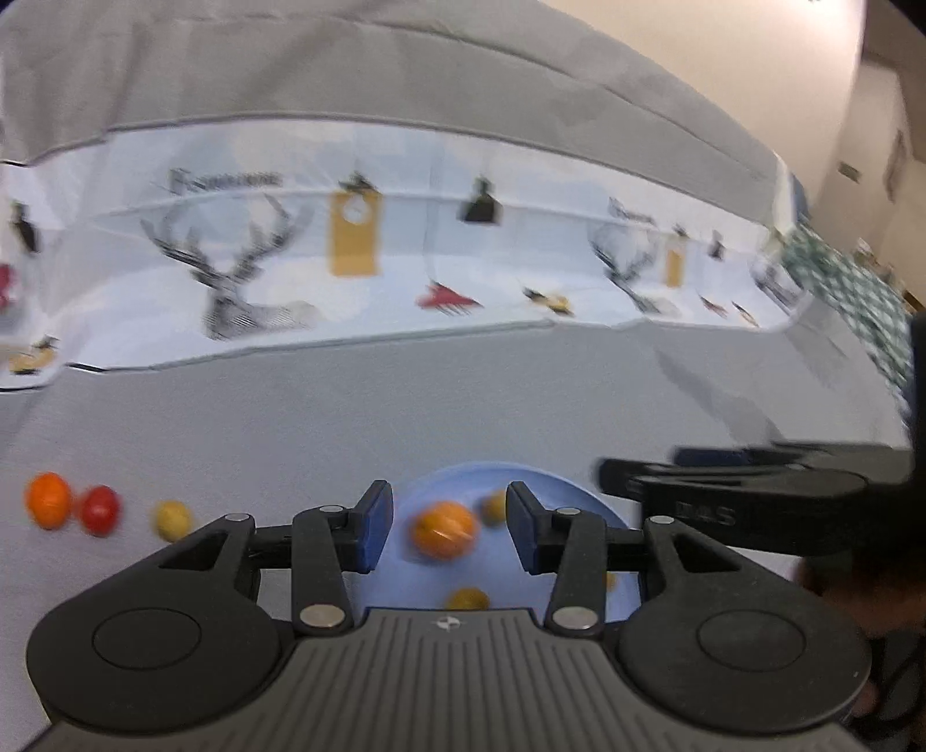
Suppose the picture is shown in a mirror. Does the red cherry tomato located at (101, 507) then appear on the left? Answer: no
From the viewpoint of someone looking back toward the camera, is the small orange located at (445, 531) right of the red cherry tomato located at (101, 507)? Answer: no
